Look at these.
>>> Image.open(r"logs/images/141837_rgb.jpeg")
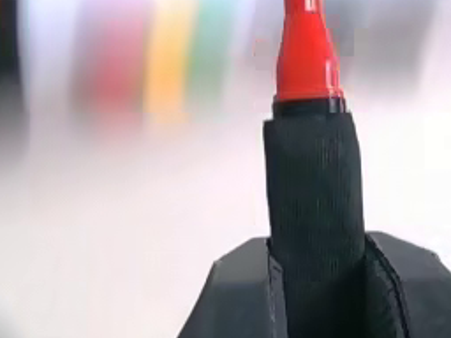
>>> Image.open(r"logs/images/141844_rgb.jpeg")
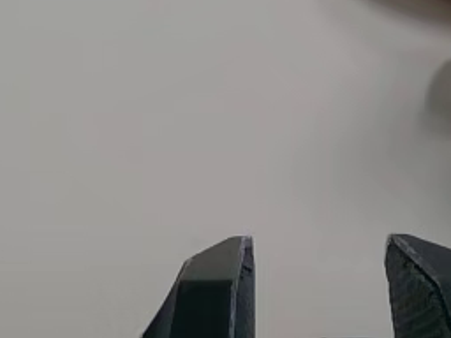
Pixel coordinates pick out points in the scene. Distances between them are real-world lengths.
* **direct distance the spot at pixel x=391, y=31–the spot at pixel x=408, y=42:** 13 millimetres
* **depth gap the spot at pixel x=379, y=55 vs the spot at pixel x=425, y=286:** 227 millimetres
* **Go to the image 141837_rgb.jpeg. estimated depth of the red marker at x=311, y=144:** 92 millimetres
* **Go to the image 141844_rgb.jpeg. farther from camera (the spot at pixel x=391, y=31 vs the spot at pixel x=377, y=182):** the spot at pixel x=391, y=31
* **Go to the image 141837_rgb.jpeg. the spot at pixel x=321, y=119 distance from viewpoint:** 93 millimetres
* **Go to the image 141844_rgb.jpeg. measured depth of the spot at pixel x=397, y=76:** 289 millimetres
